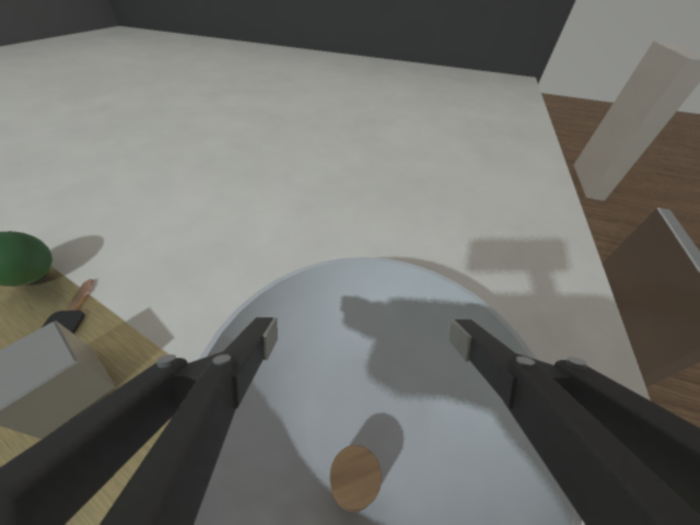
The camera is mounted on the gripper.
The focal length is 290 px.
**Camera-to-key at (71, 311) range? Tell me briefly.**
20.0 centimetres or so.

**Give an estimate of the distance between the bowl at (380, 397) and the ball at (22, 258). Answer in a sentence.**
It comes to 25.7 centimetres.

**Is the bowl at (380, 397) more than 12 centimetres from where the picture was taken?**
yes

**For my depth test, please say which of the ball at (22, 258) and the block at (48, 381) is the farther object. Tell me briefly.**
the ball

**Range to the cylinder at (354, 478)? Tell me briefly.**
Approximately 12.2 centimetres.

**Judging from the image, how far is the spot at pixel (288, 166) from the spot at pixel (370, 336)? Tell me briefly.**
Looks like 24.5 centimetres.

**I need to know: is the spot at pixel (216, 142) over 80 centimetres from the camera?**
no

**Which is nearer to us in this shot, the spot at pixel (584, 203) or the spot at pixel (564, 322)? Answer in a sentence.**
That would be the spot at pixel (564, 322).

